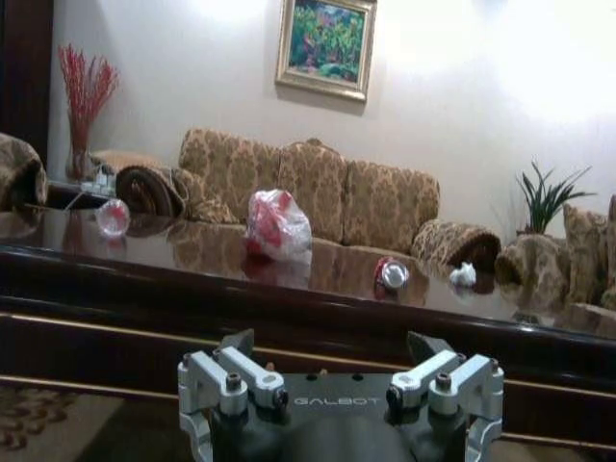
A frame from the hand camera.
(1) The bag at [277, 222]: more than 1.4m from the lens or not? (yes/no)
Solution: No.
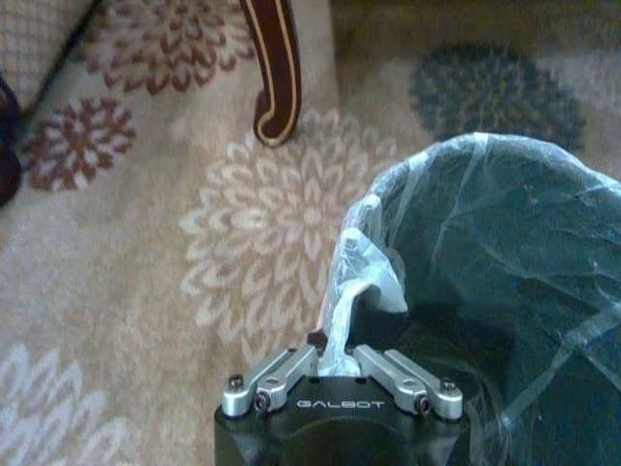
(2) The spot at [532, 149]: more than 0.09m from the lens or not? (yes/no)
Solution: Yes.
